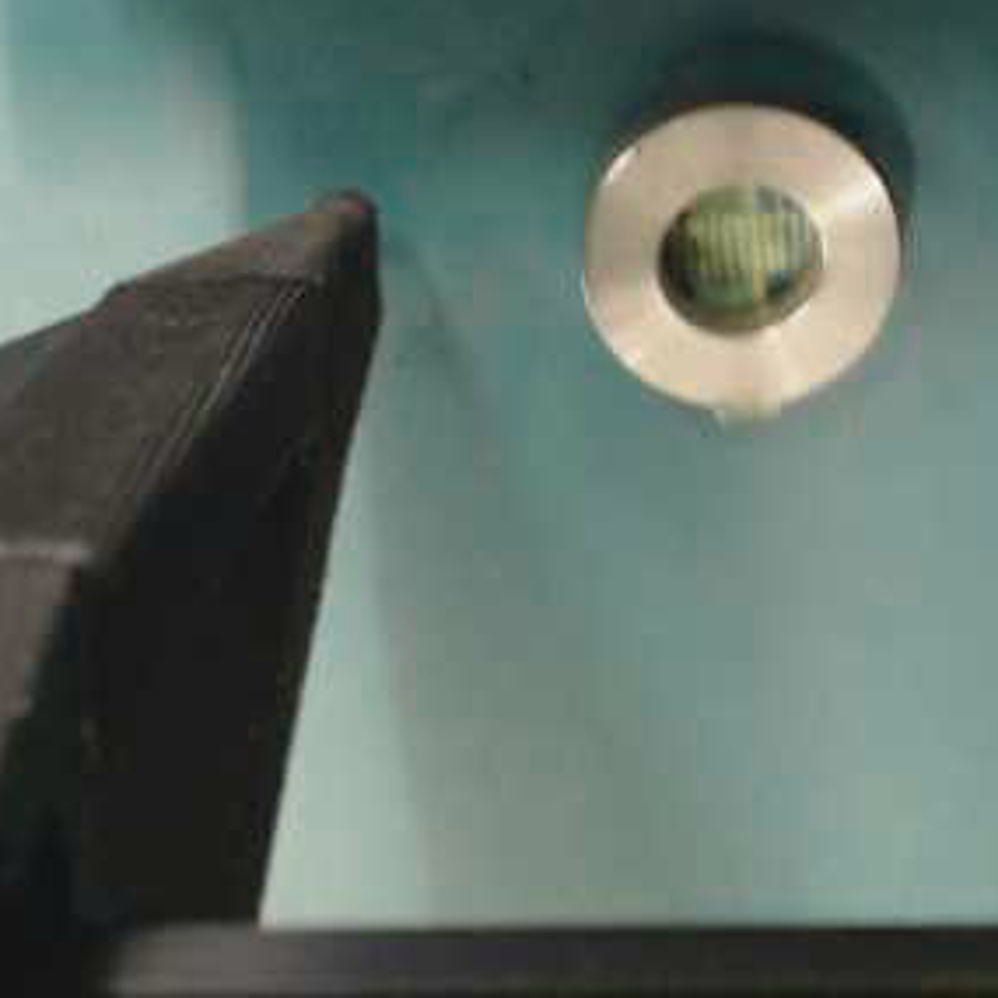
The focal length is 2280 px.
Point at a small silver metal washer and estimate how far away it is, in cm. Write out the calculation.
Position in the image: (740, 260)
Opposite edges: (593, 205), (886, 310)
Apparent size = sqrt((886 - 593)^2 + (310 - 205)^2) = 311 px
Physical size ≈ 2.3 cm
Distance from the camera = focal length * physical size / apparent size = 2280 * 2.3 / 311 = 16.9 cm
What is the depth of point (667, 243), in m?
0.168
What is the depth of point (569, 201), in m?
0.169
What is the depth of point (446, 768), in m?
0.186
